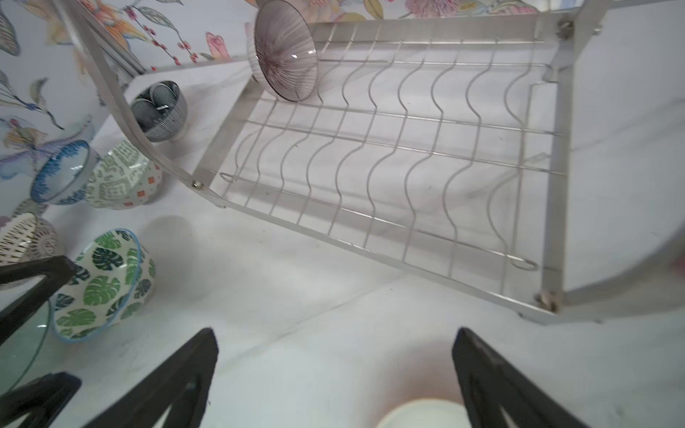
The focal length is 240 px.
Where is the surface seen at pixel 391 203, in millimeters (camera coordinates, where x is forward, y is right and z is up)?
(282, 56, 12)

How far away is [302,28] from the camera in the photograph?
325mm

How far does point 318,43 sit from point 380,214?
277 mm

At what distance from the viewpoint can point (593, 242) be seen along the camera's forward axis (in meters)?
0.227

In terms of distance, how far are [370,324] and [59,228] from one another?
0.578m

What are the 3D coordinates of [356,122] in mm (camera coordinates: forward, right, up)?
(333, 19, 120)

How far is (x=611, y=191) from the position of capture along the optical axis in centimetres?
23.8

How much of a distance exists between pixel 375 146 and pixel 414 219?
0.336 feet

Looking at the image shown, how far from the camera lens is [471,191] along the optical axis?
26.4 cm

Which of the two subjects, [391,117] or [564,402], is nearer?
[564,402]

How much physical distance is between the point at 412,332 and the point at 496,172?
179 mm

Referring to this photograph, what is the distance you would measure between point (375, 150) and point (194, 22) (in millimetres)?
495

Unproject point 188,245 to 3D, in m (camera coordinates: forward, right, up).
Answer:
(0.338, -0.219, -0.042)

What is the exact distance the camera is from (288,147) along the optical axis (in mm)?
352

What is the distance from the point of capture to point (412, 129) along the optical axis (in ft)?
0.997

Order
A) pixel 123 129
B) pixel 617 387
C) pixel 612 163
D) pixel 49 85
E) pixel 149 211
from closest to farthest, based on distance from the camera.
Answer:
pixel 617 387 < pixel 123 129 < pixel 612 163 < pixel 149 211 < pixel 49 85

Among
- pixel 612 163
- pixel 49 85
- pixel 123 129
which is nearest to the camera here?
pixel 123 129

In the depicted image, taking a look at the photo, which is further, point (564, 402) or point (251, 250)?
point (251, 250)

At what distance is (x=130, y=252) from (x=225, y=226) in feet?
0.451

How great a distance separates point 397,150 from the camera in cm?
29.9

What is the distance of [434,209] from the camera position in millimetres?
268

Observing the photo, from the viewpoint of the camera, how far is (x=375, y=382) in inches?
9.03
